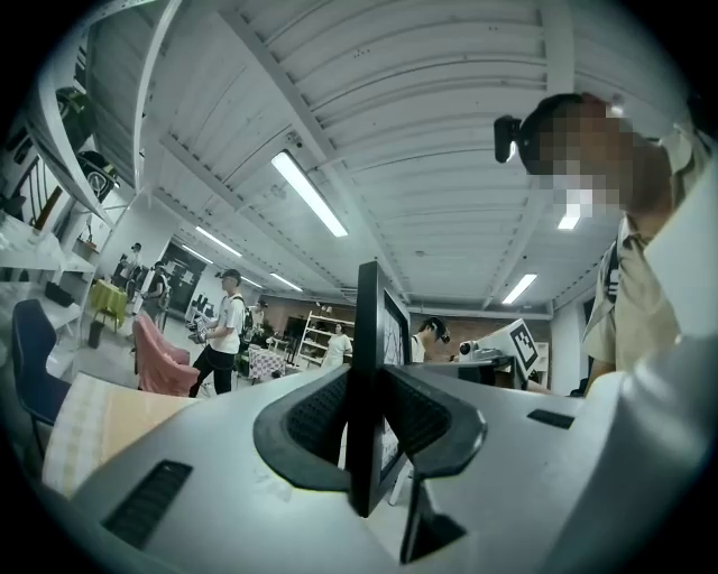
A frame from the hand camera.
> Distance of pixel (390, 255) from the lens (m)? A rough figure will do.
about 2.9 m
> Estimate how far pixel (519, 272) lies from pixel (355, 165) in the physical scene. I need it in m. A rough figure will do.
about 3.1 m
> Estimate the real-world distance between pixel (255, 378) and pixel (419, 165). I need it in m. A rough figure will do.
about 4.0 m
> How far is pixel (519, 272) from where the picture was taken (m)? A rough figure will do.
about 2.3 m
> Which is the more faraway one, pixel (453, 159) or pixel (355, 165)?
pixel (355, 165)
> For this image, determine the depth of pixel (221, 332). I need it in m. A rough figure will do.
about 1.4 m
